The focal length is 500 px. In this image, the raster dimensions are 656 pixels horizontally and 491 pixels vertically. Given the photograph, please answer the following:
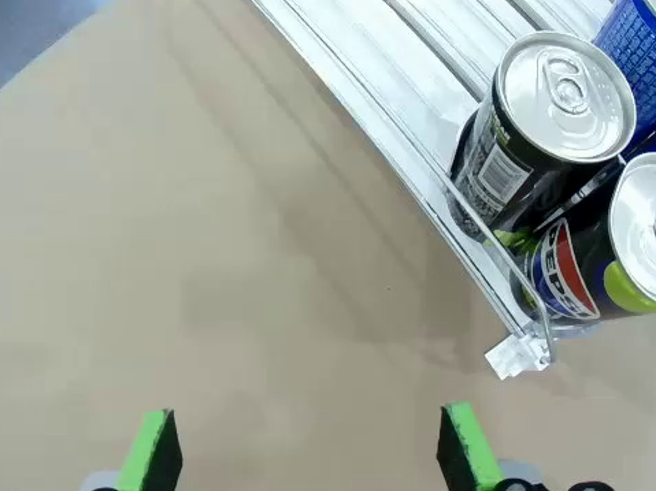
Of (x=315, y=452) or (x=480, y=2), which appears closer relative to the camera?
(x=315, y=452)

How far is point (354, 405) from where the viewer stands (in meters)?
0.251

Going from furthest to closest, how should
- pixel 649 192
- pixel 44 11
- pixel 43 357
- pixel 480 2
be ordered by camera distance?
pixel 44 11
pixel 480 2
pixel 43 357
pixel 649 192

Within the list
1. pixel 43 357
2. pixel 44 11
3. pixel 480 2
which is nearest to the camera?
pixel 43 357

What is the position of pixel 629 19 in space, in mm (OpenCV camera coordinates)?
(116, -87, 150)

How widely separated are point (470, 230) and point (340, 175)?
79 millimetres

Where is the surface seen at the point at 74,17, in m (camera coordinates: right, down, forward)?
(-0.868, -0.805, 1.427)

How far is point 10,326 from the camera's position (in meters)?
0.276

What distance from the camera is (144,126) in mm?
296

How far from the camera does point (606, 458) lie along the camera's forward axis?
23.2 cm

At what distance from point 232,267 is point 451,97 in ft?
0.530

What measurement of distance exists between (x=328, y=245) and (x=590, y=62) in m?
0.166

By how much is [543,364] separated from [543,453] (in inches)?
2.01

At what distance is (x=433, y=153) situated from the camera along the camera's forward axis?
272 millimetres

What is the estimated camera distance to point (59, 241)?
0.934 feet

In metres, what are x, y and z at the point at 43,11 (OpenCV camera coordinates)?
(-1.032, -0.873, 1.453)

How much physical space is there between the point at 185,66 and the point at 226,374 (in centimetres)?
19.9

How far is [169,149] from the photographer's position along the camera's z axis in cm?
29.1

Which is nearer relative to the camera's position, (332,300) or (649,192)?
(649,192)

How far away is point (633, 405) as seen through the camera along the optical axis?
0.778ft

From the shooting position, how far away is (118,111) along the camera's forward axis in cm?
30.1

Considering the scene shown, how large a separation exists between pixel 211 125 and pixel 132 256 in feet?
0.307

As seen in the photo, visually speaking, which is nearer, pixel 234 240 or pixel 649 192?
pixel 649 192
